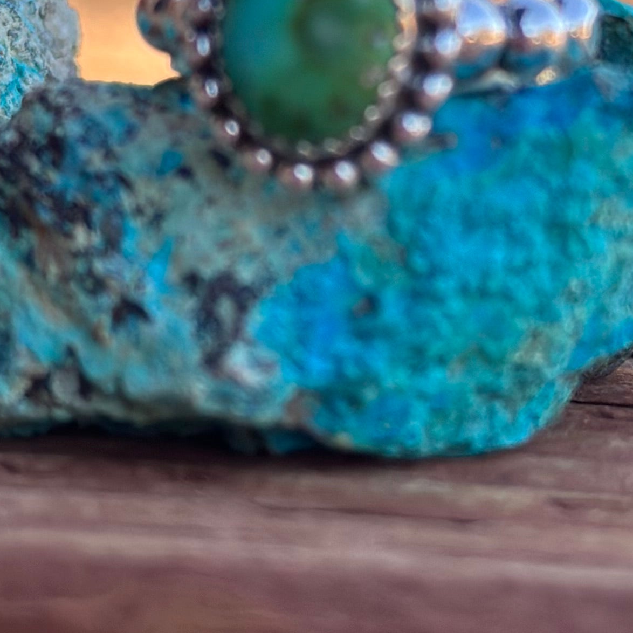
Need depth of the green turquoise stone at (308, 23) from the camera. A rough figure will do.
11 cm

